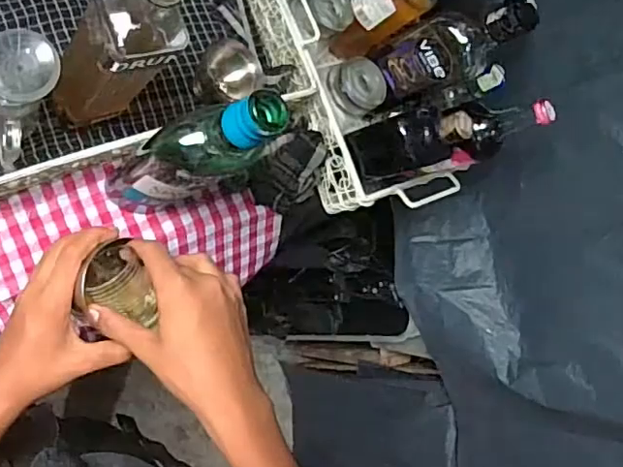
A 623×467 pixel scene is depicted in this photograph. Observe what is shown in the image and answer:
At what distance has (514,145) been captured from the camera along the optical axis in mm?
868

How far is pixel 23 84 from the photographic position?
17.84 inches

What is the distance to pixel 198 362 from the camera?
374 millimetres

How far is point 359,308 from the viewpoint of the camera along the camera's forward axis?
3.632ft

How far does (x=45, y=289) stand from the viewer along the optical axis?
394 mm

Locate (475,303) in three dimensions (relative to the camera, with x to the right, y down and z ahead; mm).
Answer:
(261, 97, 905)

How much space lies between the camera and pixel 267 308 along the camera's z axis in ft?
4.12

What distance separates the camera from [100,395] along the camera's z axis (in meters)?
1.22

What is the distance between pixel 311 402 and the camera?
1.48 meters

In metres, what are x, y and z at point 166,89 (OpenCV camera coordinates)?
(-0.162, -0.171, 0.676)

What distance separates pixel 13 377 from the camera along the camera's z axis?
1.259ft
